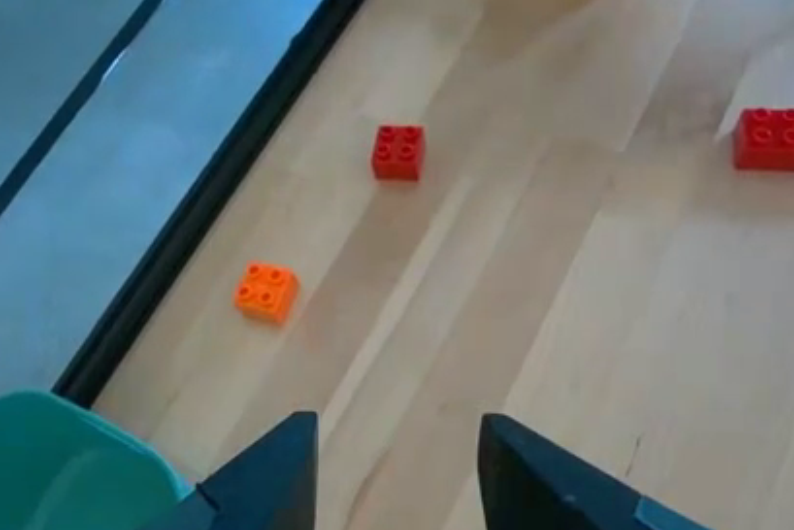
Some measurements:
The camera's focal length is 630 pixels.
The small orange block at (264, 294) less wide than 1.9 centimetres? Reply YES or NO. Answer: NO
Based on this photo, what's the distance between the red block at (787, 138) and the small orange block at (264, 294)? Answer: Around 33.5 centimetres, point to point.
